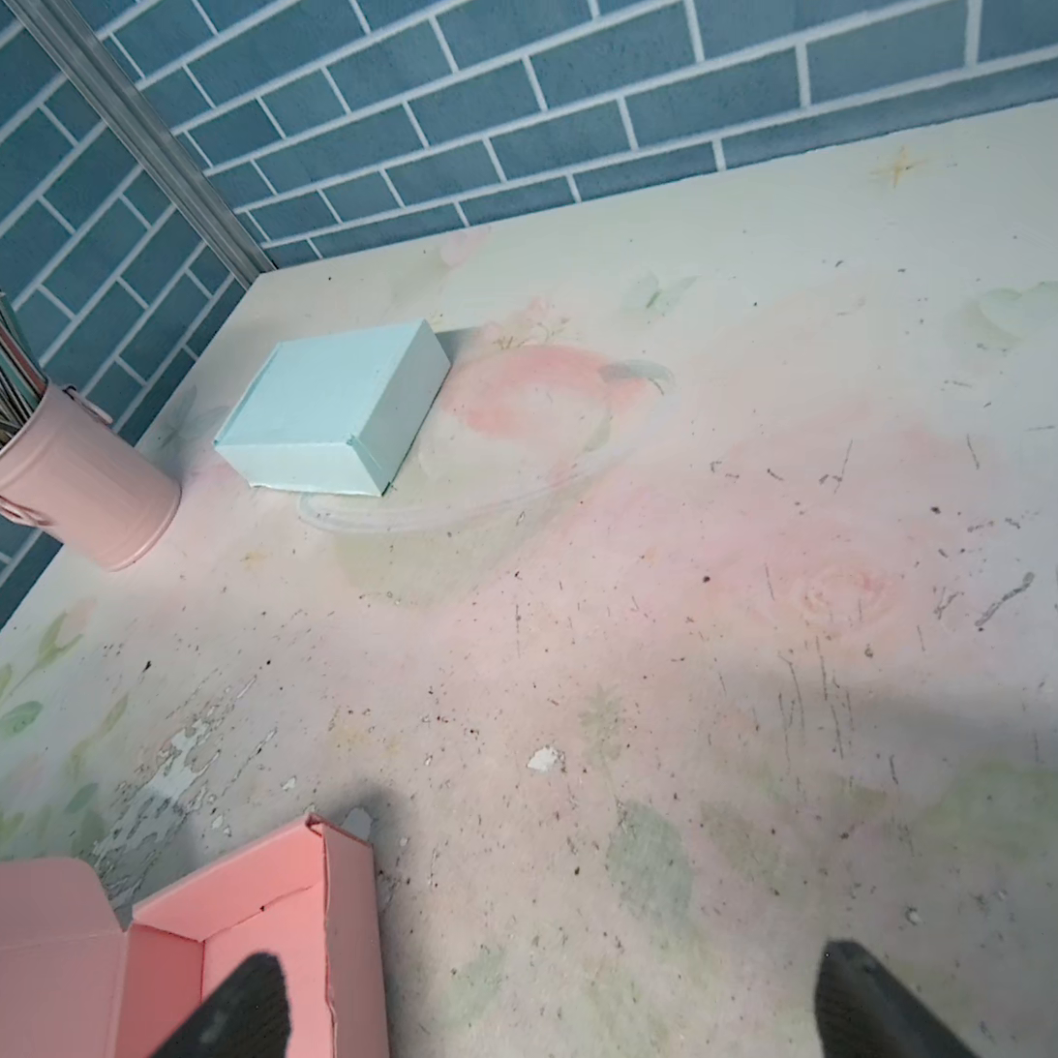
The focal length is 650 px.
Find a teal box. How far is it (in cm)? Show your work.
Position in the image: (323, 424)
Edges: (283, 489), (392, 324)
Apparent size = sqrt((392 - 283)^2 + (489 - 324)^2) = 198 px
Physical size: about 13.6 cm
Depth = focal length * physical size / apparent size = 650 * 13.6 / 198 = 44.6 cm
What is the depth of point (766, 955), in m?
0.220
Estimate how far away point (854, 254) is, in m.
0.363
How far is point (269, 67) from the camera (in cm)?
56.9
